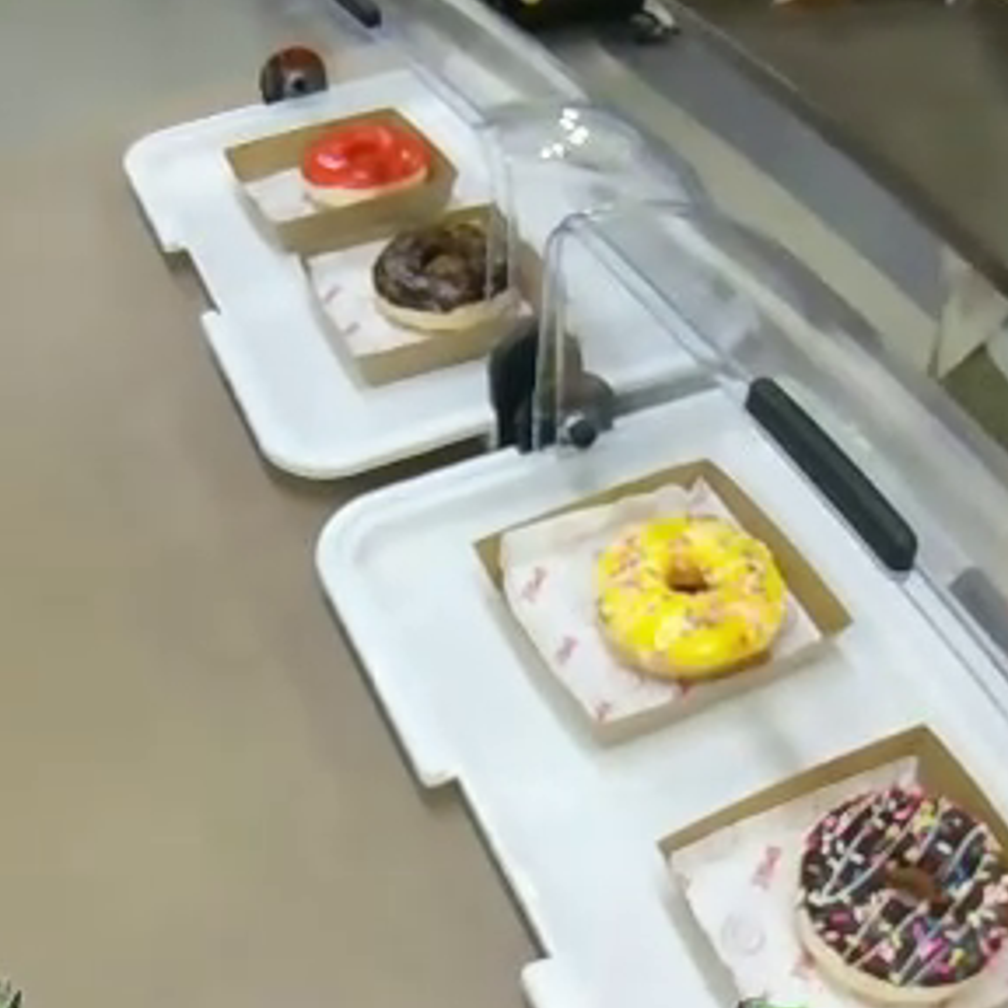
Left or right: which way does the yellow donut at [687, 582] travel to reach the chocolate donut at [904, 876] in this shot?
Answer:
Right
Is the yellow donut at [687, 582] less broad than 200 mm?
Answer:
Yes
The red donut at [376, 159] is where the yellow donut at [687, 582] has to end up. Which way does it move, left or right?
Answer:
Left
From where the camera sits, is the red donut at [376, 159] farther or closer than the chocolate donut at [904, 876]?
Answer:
Farther
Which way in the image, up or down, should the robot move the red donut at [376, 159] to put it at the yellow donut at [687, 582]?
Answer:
Down
